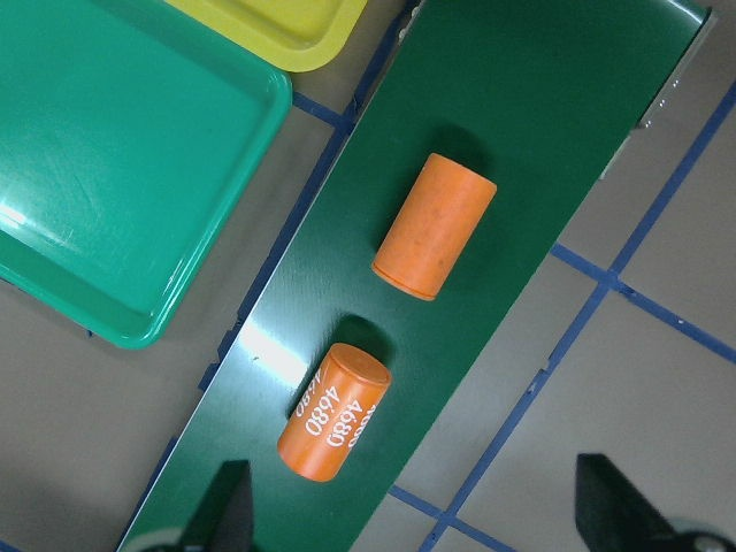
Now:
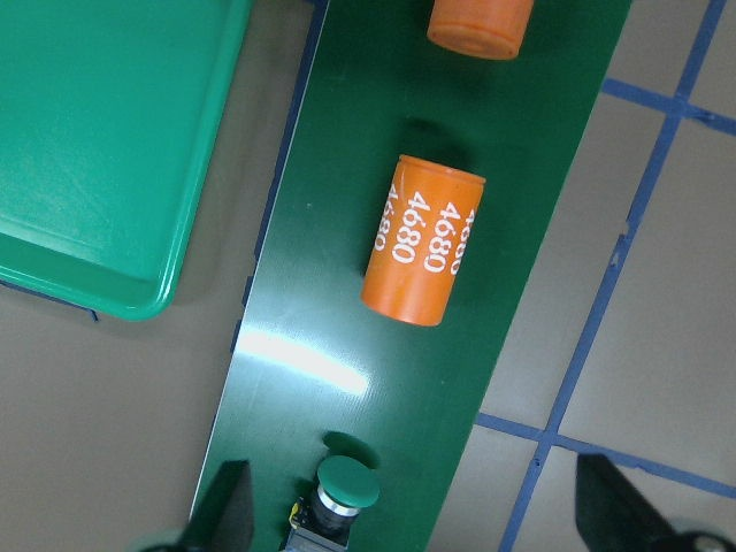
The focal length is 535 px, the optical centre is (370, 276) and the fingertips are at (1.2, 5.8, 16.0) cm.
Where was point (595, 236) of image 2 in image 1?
[520, 365]
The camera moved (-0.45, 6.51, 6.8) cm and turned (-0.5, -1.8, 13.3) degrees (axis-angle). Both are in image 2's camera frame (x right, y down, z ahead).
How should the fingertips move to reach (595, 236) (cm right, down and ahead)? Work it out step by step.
Match in image 1: (520, 365)
Lens distortion: small
Corrected for the turn = (520, 365) rotated by (0.5, 1.8, -13.3) degrees = (554, 322)
Shift in y = 322 − 236 = 86 px
Pixels from centre = 322 − 276 = 46 px
Depth = (focal length × move down − pixels from centre × move ahead) ÷ shift = (535 × 6.51 − 46 × 6.8) ÷ 86 = (3482.85 − 312.8) ÷ 86 = 3170.05 ÷ 86 = 36.9 cm
Right of the camera = (x − centre x) × depth ÷ focal length = (595 − 370) × 36.9 ÷ 535 = 15.5 cm
Down from the camera = (y − centre y) × depth ÷ focal length = (236 − 276) × 36.9 ÷ 535 = -2.8 cm
From the fingertips = (right, down, depth) − fingertips = (15.5, -2.8, 36.9) − (1.2, 5.8, 16.0) = (14.3, -8.6, 20.9) cm
Would closing now pinch that exact spot? no
